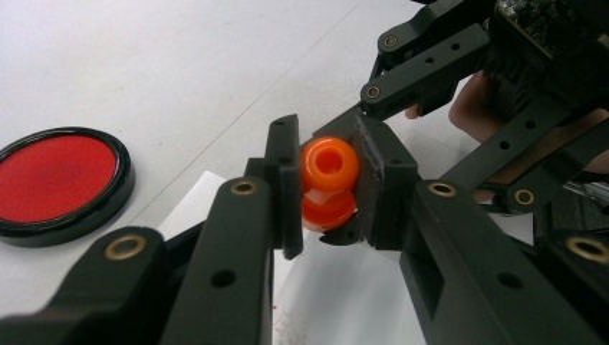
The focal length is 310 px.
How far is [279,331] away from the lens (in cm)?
13.5

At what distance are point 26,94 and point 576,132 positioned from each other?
11.77 inches

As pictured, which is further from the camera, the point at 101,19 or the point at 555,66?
the point at 101,19

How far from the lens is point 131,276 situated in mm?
48

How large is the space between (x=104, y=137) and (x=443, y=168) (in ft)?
0.691

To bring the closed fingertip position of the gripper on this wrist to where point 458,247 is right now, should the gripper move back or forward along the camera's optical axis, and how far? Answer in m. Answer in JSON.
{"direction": "back", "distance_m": 0.057}

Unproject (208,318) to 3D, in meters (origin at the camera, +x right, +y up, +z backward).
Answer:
(-0.013, -0.019, -0.041)

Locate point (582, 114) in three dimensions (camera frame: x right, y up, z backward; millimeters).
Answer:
(94, 20, -104)

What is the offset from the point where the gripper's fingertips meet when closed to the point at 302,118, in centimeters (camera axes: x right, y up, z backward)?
(-0.6, 3.4, -11.7)

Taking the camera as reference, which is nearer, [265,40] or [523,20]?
[523,20]

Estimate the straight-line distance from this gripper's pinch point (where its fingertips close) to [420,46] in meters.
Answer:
0.064

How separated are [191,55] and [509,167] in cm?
24.2

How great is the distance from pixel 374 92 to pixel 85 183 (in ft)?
0.479

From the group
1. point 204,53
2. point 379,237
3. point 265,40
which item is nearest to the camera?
point 379,237

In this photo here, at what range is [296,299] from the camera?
0.144m

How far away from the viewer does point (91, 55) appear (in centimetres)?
24.0

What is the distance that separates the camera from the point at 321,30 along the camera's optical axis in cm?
31.3

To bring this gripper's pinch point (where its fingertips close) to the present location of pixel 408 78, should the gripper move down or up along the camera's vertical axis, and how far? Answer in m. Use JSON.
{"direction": "up", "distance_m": 0.031}

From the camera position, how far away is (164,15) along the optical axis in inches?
11.56

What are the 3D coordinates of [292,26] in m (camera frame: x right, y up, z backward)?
(-0.012, 0.146, -0.311)

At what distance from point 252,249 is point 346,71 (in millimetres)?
246

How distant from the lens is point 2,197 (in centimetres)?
14.5

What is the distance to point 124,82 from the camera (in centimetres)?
22.5

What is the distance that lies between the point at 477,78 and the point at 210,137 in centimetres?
15.7

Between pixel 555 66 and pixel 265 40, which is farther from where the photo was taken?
pixel 265 40

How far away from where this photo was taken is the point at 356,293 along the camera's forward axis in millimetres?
150

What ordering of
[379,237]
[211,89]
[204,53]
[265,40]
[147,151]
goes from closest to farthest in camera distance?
[379,237] → [147,151] → [211,89] → [204,53] → [265,40]
